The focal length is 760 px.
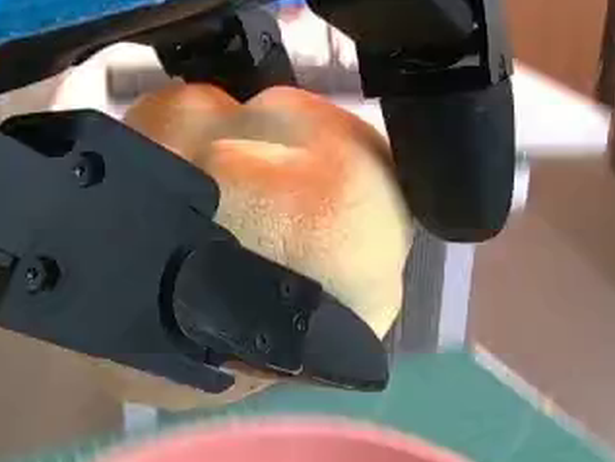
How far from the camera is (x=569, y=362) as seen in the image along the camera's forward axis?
179.0 cm

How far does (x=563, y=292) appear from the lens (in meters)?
2.111

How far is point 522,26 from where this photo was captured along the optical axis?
3372mm

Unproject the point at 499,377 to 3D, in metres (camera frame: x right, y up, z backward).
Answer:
(0.129, -0.098, -0.508)

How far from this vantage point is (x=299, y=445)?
11.81 inches

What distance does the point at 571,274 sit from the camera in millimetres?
2221

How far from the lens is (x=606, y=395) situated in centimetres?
167.0

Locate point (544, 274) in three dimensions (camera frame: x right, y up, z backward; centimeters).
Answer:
(70.1, -12.9, -221.6)

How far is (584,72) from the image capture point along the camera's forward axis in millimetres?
3290

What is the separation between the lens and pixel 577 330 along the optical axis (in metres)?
1.920

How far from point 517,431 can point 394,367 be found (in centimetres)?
9.4

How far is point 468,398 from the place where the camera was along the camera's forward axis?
1.588 ft

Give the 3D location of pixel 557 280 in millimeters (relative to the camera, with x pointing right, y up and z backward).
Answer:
(729, -144, -2176)
